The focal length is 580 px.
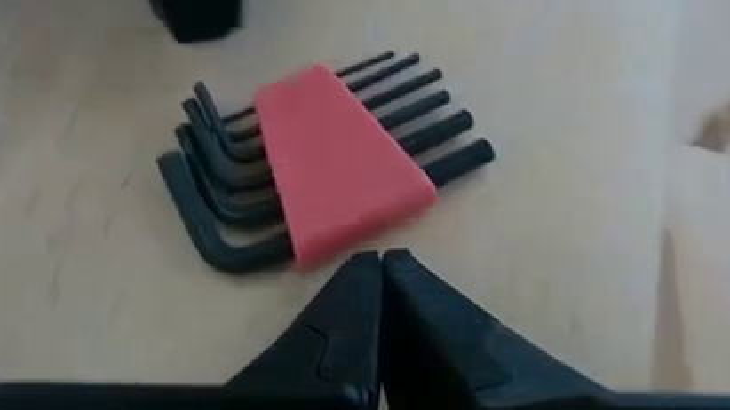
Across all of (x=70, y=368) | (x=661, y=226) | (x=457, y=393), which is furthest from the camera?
(x=661, y=226)

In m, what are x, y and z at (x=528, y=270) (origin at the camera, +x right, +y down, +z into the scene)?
(0.030, 0.012, 0.109)

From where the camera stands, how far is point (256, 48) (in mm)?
120

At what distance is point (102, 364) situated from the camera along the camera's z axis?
0.098 m

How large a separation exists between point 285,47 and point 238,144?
0.026m

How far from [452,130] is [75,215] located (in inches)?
2.95

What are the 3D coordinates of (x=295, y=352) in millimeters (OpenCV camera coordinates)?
(-8, 17, 66)

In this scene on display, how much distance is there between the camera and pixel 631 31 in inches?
5.25

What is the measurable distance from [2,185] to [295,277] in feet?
0.198

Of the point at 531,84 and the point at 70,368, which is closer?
the point at 70,368

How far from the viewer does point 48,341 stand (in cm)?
9.8

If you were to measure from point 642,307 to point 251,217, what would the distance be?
75mm

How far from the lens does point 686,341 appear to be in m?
0.113

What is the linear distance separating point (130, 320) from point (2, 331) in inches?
0.90

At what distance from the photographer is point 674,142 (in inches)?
4.94

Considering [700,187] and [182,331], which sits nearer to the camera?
[182,331]

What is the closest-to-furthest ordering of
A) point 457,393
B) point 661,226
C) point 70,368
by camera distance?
point 457,393
point 70,368
point 661,226

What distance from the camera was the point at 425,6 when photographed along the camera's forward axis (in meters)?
0.128

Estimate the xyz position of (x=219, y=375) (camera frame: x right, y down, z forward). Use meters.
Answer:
(-0.026, 0.030, 0.100)

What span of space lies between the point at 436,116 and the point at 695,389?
0.068m

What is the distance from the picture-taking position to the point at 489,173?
115 millimetres

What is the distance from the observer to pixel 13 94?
111mm

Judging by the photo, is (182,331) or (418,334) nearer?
(418,334)
